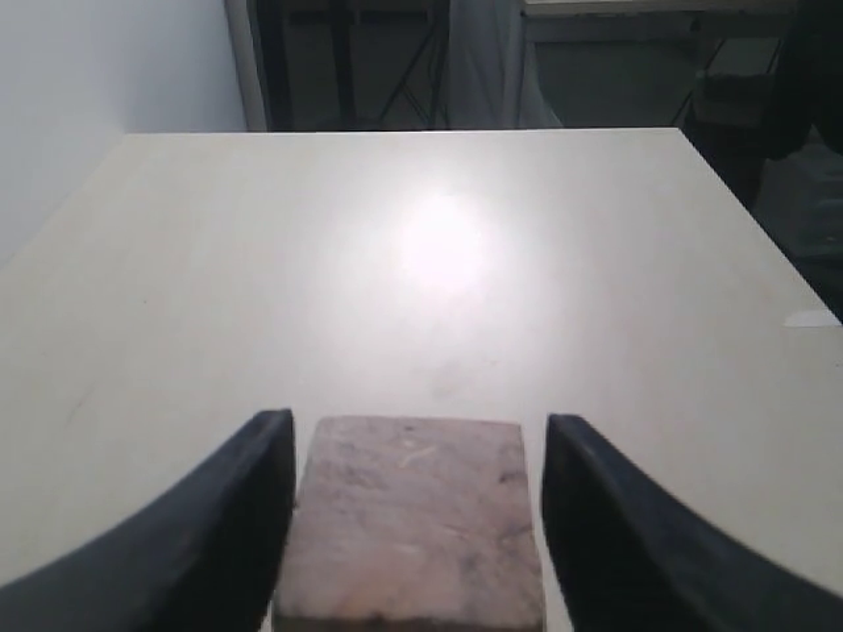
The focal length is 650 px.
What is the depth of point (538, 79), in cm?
238.8
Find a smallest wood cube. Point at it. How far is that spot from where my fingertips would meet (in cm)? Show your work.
Where the fingertips would meet: pixel (428, 459), depth ≈ 12.0 cm
Smallest wood cube: pixel (416, 520), depth ≈ 10.0 cm
Ahead = object depth − fingertip depth = 10.0 − 12.0 = -2.0 cm
Right of the fingertips ≈ -0.2 cm
Down from the fingertips ≈ 0.4 cm
Total distance = √(ahead² + right² + down²) = √((-2.0)² + (-0.2)² + 0.4²) = 2.0 cm
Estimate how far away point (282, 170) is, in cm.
73.4
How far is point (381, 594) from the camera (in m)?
0.091
